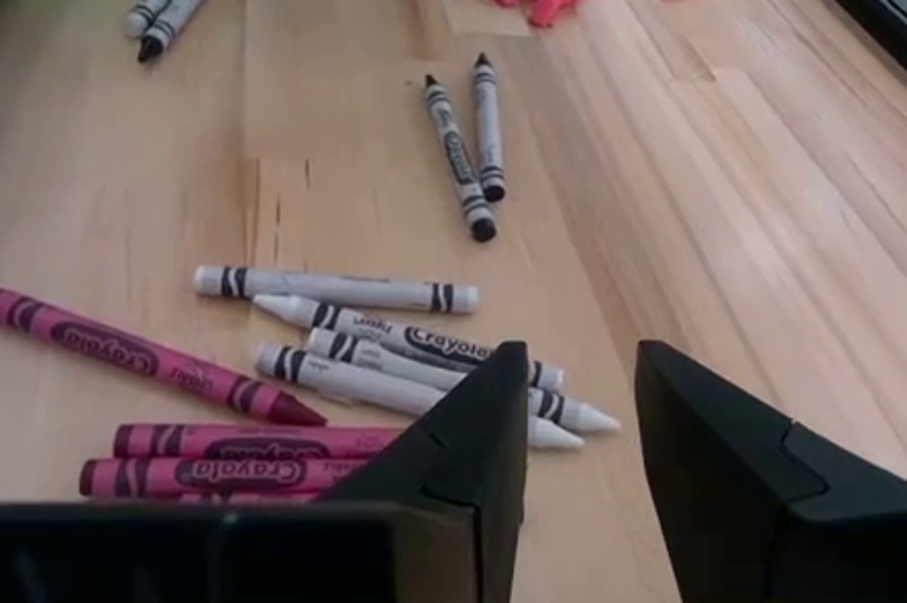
Q1. Find which of the silvery-grey crayon seen at (477,214) and the grey crayon seen at (486,84) is closer to the robot's fingertips. Tell me briefly.
A1. Should be the silvery-grey crayon.

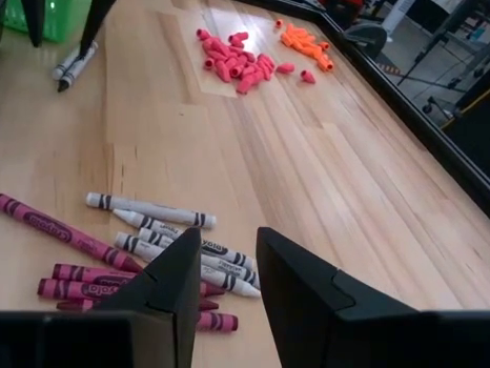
Q2. Find which of the silvery-grey crayon seen at (104,201) and the green tray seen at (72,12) is closer to the robot's fingertips. Tell me briefly.
A2. Should be the silvery-grey crayon.

